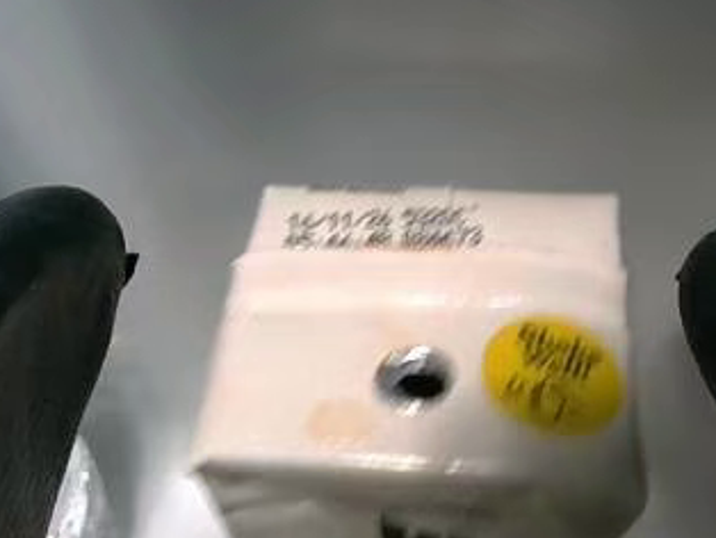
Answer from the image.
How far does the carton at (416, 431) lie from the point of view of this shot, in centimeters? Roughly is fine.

8 centimeters from the camera.

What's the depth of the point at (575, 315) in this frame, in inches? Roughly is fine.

The point at (575, 315) sits about 3 inches away.

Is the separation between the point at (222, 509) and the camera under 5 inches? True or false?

true

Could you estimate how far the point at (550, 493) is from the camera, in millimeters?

Its depth is about 79 millimeters.

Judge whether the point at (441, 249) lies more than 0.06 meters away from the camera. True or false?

true

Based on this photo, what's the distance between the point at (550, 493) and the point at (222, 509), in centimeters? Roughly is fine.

I'd say 3 centimeters.

